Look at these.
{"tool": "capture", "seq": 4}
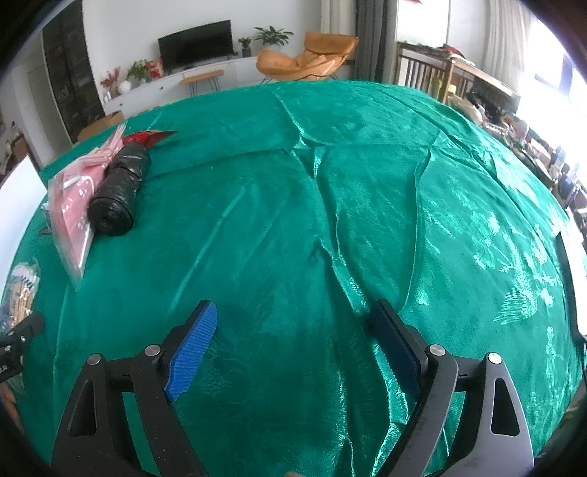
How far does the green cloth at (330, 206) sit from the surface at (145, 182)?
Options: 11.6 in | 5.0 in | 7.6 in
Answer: 7.6 in
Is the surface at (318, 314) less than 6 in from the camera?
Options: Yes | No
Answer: Yes
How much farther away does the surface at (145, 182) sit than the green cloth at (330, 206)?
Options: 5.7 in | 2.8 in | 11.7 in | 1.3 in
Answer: 1.3 in
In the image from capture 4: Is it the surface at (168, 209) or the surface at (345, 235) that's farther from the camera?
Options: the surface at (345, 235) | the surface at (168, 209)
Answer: the surface at (168, 209)
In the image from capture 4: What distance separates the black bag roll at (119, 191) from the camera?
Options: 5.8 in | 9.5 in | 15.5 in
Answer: 5.8 in
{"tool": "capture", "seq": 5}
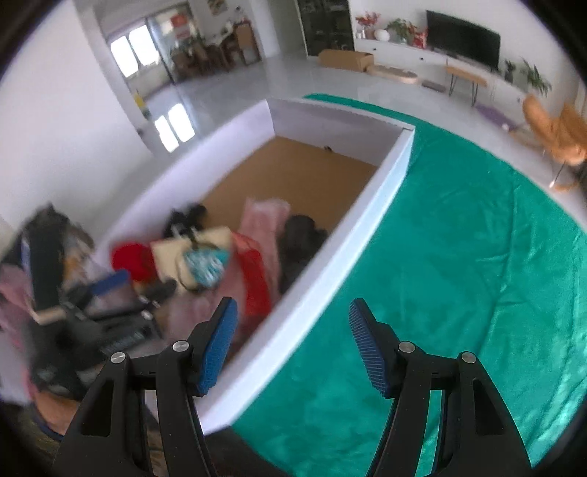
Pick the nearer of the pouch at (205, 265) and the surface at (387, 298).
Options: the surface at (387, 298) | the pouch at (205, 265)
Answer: the pouch at (205, 265)
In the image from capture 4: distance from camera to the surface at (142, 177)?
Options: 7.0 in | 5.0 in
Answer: 7.0 in
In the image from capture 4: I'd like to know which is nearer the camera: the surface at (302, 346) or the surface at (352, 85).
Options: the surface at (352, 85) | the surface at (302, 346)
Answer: the surface at (302, 346)
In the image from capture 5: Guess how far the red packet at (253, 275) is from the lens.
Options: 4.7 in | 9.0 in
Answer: 9.0 in
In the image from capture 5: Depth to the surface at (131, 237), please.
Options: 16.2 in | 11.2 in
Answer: 11.2 in
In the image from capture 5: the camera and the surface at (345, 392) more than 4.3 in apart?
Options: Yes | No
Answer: Yes
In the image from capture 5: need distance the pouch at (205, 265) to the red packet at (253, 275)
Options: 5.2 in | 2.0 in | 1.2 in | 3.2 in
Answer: 2.0 in
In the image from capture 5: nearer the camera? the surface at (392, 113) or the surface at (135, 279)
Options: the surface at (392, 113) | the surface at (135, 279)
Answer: the surface at (135, 279)
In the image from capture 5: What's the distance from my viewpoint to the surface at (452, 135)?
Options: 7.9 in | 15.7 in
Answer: 15.7 in
